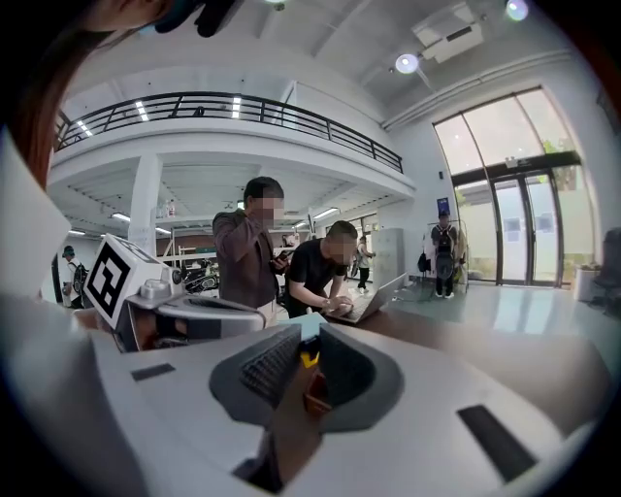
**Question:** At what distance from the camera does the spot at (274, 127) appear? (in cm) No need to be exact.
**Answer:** 150 cm

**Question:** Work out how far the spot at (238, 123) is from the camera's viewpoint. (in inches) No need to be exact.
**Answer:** 51 in

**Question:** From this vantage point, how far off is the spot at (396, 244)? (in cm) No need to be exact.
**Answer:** 345 cm

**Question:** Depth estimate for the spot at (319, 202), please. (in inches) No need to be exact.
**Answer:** 149 in

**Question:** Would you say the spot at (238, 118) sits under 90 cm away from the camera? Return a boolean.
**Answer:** false

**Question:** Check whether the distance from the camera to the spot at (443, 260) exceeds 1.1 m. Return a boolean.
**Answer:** true

